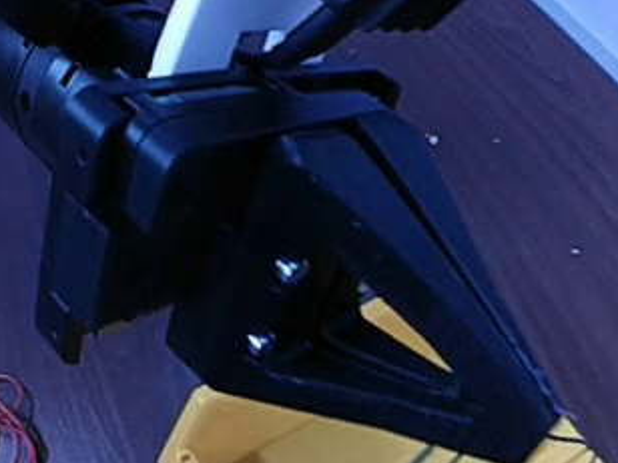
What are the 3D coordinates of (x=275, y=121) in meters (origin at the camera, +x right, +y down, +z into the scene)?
(-0.006, -0.021, 0.131)

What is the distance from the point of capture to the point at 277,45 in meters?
0.146

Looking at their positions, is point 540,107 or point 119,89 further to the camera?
point 540,107

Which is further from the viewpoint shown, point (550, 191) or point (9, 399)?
point (550, 191)

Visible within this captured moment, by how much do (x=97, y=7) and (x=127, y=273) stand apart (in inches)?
3.06

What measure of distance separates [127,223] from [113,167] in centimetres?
1.2

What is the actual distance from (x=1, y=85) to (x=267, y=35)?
0.269ft

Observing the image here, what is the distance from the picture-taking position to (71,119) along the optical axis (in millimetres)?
118

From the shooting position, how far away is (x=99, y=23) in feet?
0.536

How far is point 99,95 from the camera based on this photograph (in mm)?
118

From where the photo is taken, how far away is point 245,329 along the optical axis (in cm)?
14.5

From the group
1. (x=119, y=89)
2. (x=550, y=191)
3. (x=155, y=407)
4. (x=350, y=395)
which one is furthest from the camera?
(x=550, y=191)

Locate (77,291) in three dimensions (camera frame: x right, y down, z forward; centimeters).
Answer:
(-4.6, 1.2, 13.0)

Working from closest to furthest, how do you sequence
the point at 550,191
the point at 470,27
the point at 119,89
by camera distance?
1. the point at 119,89
2. the point at 550,191
3. the point at 470,27

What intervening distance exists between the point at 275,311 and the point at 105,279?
0.036 m

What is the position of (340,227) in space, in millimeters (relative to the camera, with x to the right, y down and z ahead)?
(6, -1, 126)

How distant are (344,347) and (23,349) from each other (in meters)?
0.351

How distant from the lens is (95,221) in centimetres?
12.2

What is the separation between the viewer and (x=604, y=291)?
1.346 ft

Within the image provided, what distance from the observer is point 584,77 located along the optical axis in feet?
1.744

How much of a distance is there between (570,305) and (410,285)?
0.321 meters

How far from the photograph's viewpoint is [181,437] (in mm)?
327

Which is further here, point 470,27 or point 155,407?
point 470,27
